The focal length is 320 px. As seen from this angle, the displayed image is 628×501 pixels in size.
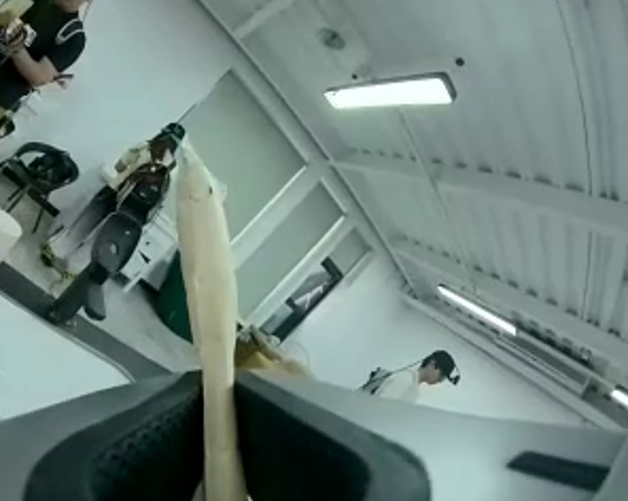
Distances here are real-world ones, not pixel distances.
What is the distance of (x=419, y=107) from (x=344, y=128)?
1184 mm

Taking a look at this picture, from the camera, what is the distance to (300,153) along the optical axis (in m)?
4.082

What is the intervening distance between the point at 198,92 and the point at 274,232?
6.548 ft

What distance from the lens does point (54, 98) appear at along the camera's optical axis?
2.028m

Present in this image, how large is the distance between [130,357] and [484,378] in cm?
533.8

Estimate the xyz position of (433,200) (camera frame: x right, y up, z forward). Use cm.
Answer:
(132.6, 52.3, 361.1)

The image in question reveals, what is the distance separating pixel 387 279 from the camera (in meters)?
5.647

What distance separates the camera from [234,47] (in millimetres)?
3033

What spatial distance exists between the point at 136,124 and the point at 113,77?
52.7cm

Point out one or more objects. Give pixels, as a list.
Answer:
- box [208,340]

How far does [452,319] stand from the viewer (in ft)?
17.571

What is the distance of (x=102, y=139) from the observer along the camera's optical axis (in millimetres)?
2521

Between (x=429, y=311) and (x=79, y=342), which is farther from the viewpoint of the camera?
(x=429, y=311)

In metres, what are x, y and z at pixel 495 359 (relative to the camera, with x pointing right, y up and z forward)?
(2.775, -1.626, 4.810)

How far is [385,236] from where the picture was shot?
4.969 meters

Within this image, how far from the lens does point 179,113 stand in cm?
292.7

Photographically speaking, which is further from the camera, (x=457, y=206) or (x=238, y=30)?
(x=457, y=206)
